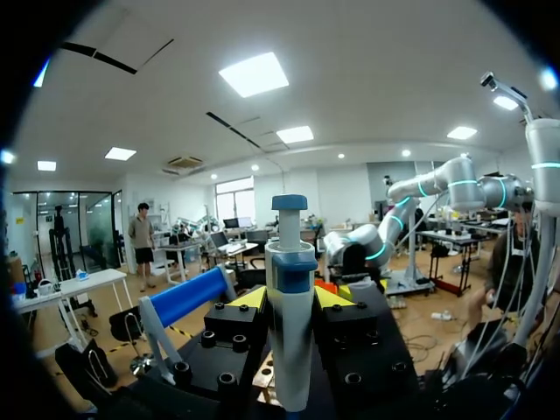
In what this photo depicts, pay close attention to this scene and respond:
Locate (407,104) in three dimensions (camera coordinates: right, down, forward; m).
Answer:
(1.798, -1.748, 2.003)

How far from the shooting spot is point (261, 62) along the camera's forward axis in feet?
4.176

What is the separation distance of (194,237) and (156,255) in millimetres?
1582

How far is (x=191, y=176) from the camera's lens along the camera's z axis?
464.2 cm

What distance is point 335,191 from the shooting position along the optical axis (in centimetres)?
536.4

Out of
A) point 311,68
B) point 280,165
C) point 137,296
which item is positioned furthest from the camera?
point 280,165

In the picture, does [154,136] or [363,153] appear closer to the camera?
[154,136]

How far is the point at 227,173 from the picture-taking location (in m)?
5.234

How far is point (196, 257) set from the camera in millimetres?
4770

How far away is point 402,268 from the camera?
2941 millimetres

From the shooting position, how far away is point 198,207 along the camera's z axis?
5.723m

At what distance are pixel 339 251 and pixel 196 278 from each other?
1.334ft

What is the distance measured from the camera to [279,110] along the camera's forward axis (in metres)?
2.388

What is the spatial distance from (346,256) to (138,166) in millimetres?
4773

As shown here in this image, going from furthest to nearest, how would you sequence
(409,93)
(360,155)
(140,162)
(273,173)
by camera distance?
(273,173), (360,155), (140,162), (409,93)

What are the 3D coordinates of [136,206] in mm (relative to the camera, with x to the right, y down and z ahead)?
(-3805, -329, 3490)

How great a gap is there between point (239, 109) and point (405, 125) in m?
2.975

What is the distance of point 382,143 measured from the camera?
11.722 feet

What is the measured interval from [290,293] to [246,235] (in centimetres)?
591.4

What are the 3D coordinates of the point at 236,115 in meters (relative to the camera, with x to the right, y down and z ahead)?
(-0.775, -1.524, 2.364)

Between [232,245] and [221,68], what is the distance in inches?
89.27

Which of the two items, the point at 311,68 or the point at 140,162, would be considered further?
the point at 140,162

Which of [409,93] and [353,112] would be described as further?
[353,112]
